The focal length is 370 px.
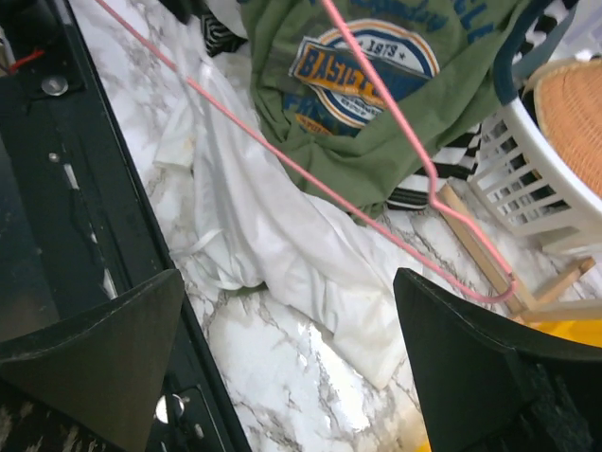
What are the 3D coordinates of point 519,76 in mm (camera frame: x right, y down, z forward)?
(242, -166, 407)

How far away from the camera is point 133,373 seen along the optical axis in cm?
10.5

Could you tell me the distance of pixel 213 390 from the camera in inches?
16.34

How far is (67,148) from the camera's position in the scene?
467mm

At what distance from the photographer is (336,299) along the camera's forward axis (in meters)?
0.424

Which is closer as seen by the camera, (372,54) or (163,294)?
(163,294)

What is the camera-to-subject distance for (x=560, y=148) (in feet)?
1.562

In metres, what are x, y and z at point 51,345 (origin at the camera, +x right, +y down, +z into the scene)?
(-0.052, 0.025, 0.076)

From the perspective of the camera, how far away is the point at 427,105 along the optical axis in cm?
41.2

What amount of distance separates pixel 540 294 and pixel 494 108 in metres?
0.270

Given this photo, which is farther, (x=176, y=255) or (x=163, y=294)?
(x=176, y=255)

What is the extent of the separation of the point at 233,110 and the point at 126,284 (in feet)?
0.835

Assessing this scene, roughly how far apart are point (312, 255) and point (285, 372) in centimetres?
14.3

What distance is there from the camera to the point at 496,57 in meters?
0.369

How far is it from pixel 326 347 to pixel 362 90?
30.7 centimetres

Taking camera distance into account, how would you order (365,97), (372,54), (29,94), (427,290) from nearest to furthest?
1. (427,290)
2. (372,54)
3. (365,97)
4. (29,94)

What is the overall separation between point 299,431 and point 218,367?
11.7 cm

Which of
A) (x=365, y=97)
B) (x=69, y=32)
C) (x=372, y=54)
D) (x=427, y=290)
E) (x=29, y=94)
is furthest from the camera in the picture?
(x=69, y=32)

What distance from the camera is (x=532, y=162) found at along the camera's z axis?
398 millimetres

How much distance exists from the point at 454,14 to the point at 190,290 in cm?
41.4

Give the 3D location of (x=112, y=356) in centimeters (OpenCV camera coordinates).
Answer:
(-4.8, 3.3, 9.4)

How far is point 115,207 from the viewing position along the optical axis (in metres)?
0.457

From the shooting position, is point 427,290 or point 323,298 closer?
point 427,290
